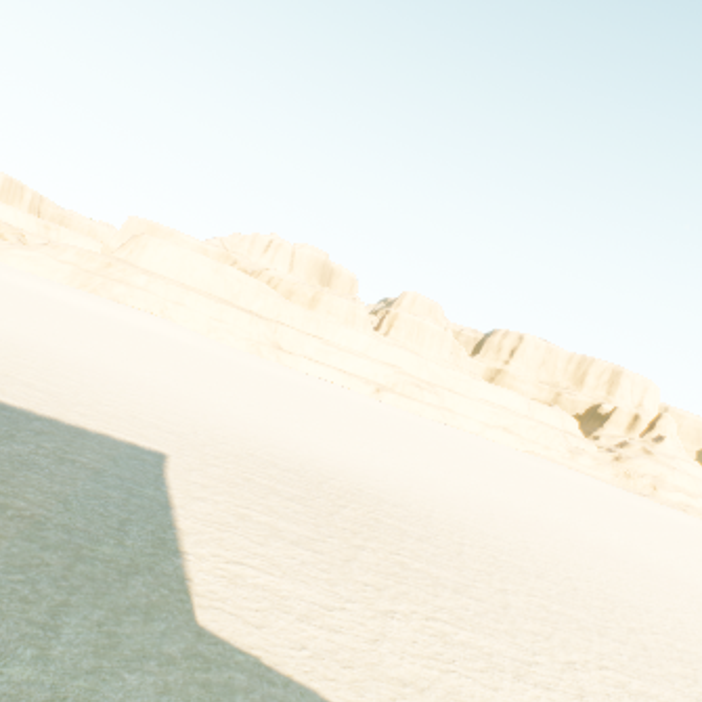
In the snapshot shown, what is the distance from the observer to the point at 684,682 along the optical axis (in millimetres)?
13419

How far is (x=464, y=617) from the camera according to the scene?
12.9 metres

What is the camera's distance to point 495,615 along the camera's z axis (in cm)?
1372

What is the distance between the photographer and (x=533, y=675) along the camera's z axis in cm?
1104

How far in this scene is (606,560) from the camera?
25.8 m

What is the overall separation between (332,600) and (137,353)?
32.4 metres

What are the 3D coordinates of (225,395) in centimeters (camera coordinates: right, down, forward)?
(-630, 237, 3597)

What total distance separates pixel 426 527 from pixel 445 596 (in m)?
6.35

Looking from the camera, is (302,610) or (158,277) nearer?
(302,610)

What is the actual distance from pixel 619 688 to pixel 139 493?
988cm

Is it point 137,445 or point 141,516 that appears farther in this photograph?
point 137,445

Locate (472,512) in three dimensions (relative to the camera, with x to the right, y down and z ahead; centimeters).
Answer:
(490, 642, 2604)

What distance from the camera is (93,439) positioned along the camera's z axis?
17064 millimetres

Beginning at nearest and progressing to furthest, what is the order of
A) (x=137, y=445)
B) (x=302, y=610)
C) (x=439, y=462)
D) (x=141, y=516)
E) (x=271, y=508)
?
1. (x=302, y=610)
2. (x=141, y=516)
3. (x=271, y=508)
4. (x=137, y=445)
5. (x=439, y=462)

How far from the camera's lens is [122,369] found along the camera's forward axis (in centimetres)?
3156

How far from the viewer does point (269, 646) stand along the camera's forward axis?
29.8 ft

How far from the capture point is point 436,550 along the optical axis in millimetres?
17698

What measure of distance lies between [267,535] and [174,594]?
4280 millimetres

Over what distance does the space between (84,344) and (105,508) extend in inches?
1006

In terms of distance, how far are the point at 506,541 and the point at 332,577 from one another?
11.4m

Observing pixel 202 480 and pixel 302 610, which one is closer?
pixel 302 610

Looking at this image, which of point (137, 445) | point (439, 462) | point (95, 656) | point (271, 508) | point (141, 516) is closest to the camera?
point (95, 656)

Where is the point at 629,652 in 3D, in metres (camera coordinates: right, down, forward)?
(6.23, 6.74, 14.23)
